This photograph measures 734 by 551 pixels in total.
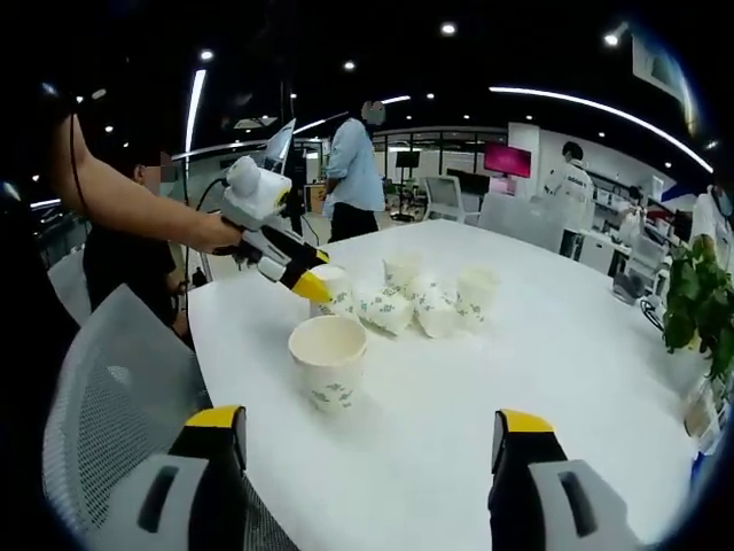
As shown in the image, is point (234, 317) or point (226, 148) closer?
point (234, 317)

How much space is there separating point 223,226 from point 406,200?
551.0cm

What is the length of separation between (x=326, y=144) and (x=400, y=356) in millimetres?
6249

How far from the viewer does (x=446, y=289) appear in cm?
50.8

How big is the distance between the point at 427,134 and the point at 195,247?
20.607 ft

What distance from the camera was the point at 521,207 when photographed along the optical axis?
3.078 ft

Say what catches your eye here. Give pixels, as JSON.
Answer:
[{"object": "lone upright cup", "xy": [329, 359]}, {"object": "grey mesh chair", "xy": [115, 379]}]

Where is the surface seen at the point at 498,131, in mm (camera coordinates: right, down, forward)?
(2950, -3678, 3930)

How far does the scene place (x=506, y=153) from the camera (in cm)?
219.9

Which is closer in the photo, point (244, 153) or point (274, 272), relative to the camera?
point (274, 272)

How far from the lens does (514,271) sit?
0.618 m

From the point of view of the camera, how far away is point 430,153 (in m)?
5.074

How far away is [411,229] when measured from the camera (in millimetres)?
995

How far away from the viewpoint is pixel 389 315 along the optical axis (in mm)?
341

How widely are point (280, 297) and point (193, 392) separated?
10.32 inches

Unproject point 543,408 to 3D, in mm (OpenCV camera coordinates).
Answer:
(226, 146, 224)

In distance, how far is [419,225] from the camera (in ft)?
3.487
